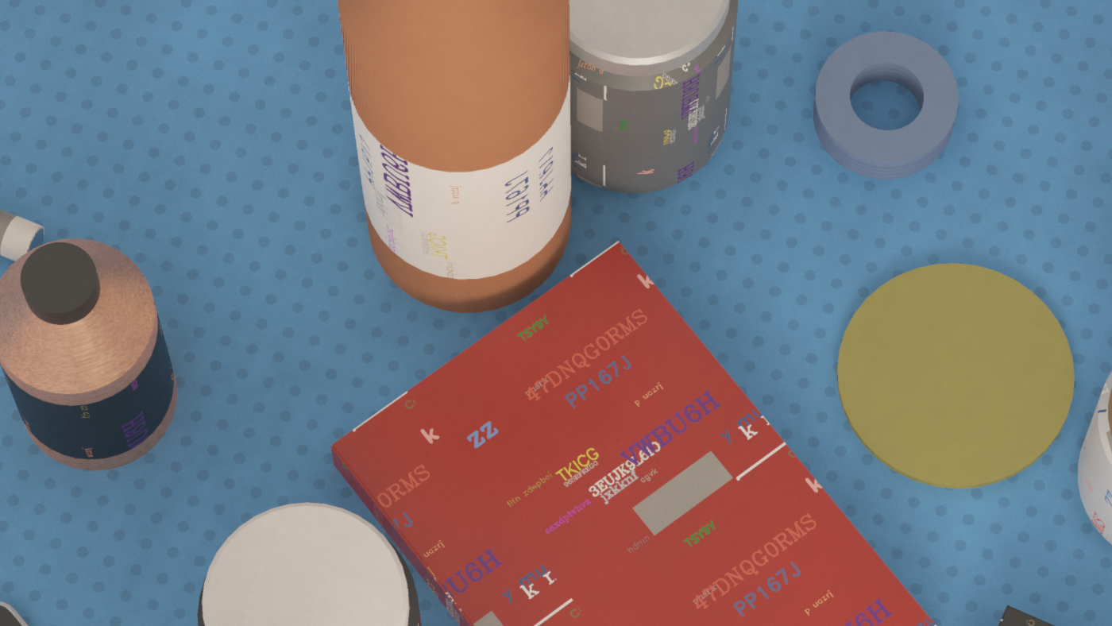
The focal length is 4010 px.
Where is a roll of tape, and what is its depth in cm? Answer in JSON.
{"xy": [900, 68], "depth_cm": 173.7}
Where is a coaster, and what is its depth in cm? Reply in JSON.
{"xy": [955, 376], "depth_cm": 169.9}
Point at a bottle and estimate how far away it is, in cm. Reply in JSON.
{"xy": [85, 354], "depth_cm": 159.2}
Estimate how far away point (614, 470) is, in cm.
166.3
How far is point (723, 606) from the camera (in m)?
1.64
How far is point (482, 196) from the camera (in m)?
1.60
